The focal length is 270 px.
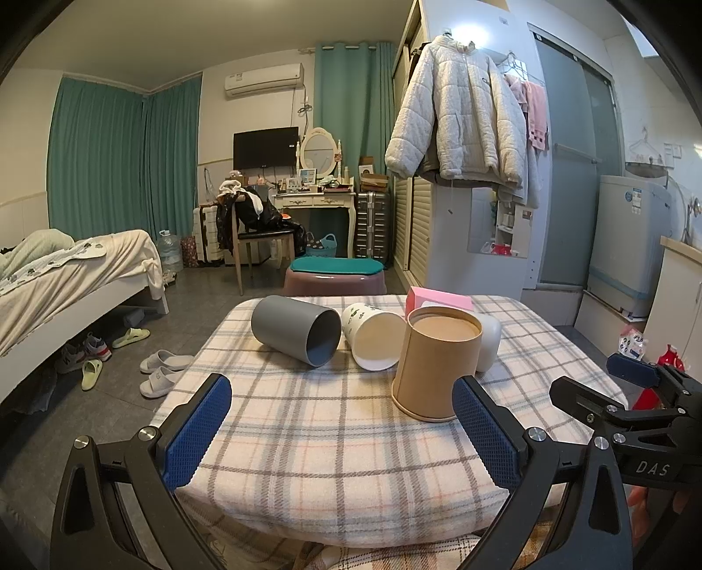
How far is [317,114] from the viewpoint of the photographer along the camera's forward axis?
2.320 m

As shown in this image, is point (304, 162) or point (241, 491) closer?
point (241, 491)

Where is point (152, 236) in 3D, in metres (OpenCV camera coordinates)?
(-2.544, -0.870, 2.943)

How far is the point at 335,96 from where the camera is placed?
223.2cm

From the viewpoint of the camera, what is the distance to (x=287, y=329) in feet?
0.989

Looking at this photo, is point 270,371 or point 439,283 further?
point 439,283

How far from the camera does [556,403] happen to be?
0.366 feet

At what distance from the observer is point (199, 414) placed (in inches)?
3.07

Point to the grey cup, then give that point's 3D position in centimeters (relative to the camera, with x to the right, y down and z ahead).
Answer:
[299,329], at (-4.6, 3.2, 29.4)

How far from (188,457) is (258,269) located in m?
2.550

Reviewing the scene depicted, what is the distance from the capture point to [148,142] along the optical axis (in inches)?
97.08

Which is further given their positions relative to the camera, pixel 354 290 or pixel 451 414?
pixel 354 290

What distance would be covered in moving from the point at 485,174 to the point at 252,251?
2.139 m

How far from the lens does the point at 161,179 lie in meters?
2.702

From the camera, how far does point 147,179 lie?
8.774ft

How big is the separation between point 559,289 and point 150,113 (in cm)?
480.8

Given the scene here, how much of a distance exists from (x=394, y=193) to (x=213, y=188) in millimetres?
2043

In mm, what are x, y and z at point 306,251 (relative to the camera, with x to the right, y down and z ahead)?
(-249, -358, 1937)
